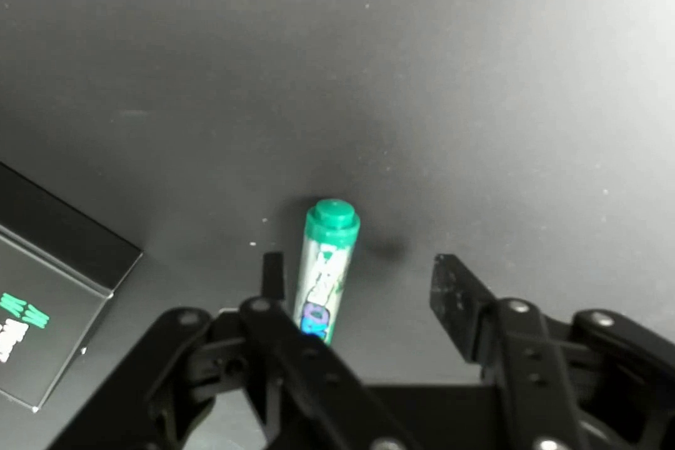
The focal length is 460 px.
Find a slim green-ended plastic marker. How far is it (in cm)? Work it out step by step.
Pixel: (333, 219)
Endpoints: (301, 263), (346, 274)
Span in the image = sqrt((346 - 301)^2 + (274 - 263)^2) = 46 px
Actual span: about 1.8 cm
Distance from the camera = focal length * actual span / span in the image = 460 * 1.8 / 46 = 18.0 cm
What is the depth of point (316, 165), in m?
0.176
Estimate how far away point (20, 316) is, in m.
0.194
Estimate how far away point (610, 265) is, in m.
0.177
